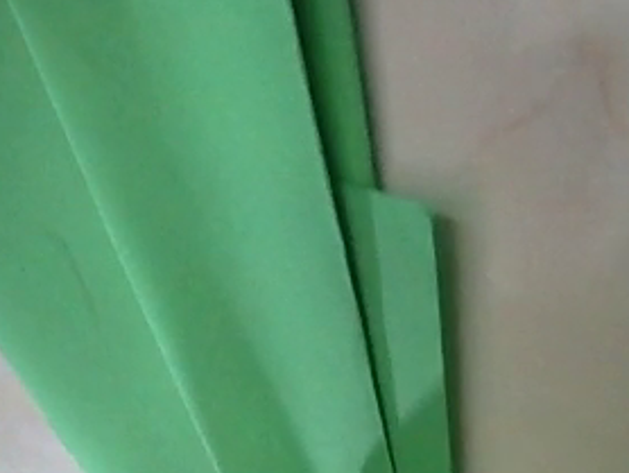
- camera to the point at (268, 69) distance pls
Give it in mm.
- The distance from the camera to the point at (268, 69) is 80 mm.
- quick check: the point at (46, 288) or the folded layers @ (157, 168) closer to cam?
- Of the folded layers @ (157, 168) and the point at (46, 288), the one nearer the lens is the folded layers @ (157, 168).
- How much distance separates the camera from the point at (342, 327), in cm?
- In camera coordinates, the point at (342, 327) has a depth of 8.3 cm.
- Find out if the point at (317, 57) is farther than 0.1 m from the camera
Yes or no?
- No
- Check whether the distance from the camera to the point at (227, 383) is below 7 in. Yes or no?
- Yes
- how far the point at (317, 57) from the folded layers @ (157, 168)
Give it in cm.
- The segment joining the point at (317, 57) and the folded layers @ (157, 168) has a length of 2.6 cm.
